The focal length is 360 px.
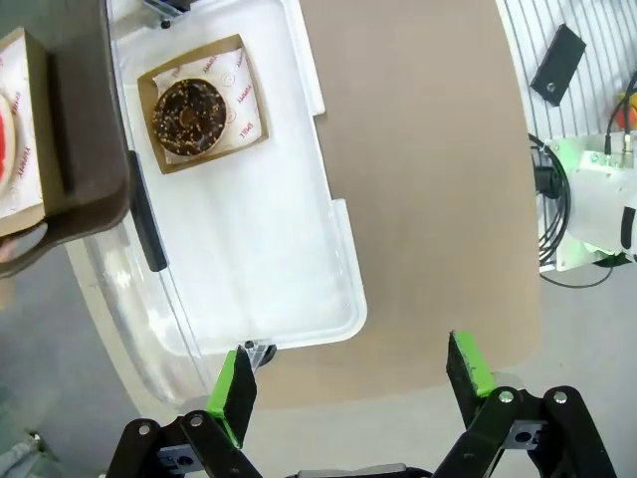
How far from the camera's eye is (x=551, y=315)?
1.206m

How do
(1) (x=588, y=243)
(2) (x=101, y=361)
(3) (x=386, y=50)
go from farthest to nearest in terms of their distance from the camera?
(2) (x=101, y=361)
(1) (x=588, y=243)
(3) (x=386, y=50)

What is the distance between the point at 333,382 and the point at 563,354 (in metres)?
1.310

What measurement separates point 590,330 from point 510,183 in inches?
51.81

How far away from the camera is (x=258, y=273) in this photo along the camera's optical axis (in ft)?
1.510

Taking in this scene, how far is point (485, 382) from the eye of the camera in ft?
0.332

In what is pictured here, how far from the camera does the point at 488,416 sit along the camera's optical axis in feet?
0.277

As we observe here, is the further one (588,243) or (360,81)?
(588,243)

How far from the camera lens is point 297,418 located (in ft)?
4.809

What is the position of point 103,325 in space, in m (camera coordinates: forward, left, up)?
(1.618, 1.112, -0.423)

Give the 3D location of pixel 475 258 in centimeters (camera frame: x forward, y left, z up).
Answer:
(43.6, -20.4, -1.9)

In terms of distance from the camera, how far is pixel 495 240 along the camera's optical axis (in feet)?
1.400

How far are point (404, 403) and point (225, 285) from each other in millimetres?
1211

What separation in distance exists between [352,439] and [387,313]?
1270 mm

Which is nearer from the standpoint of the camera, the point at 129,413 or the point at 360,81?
the point at 360,81

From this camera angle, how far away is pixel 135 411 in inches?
70.77

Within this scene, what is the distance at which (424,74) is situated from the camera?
1.242 ft

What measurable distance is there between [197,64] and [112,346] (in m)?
1.729

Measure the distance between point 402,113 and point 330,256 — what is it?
19.4 cm

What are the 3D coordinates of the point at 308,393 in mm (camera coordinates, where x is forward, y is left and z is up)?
(516, 14, -228)

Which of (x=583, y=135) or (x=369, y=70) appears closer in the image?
(x=369, y=70)

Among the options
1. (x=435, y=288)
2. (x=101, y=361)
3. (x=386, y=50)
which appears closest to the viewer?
(x=386, y=50)

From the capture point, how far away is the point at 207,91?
379 millimetres
